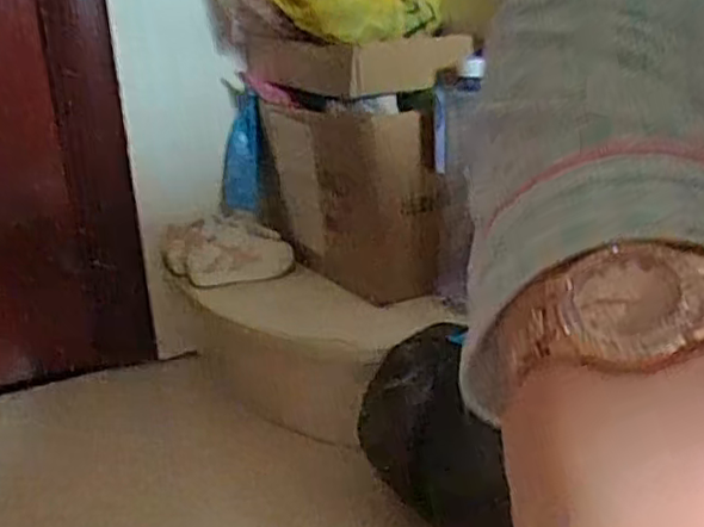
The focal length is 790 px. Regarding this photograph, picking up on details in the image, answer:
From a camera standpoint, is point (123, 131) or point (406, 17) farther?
point (123, 131)

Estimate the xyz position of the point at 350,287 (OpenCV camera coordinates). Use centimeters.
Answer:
(-0.2, 3.2, 104.7)

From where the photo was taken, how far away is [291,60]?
1.004 metres

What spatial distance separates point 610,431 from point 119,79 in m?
1.083

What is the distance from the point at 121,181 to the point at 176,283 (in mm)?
335

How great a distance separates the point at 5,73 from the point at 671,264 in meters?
1.102

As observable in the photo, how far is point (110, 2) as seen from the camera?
1.055 m

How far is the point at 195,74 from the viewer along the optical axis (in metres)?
1.075

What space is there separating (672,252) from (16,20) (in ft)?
3.460

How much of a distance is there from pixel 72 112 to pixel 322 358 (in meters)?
0.578

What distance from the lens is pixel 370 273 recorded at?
1035 millimetres

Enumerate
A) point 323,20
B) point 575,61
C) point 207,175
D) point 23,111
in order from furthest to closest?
point 207,175 → point 23,111 → point 323,20 → point 575,61

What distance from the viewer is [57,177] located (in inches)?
50.34

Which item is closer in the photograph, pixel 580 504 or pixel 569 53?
pixel 580 504

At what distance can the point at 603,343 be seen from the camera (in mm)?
162

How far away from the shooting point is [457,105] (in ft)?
2.780

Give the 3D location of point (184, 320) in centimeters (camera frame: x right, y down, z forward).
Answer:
(-23.9, 8.1, 113.8)

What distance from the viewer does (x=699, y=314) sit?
15.9 cm

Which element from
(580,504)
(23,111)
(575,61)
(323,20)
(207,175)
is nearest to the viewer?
(580,504)

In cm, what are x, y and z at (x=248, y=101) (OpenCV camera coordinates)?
(-13.0, -20.5, 100.8)

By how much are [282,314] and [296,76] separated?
1.026 feet

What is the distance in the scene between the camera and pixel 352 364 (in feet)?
2.743

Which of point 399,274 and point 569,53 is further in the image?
point 399,274
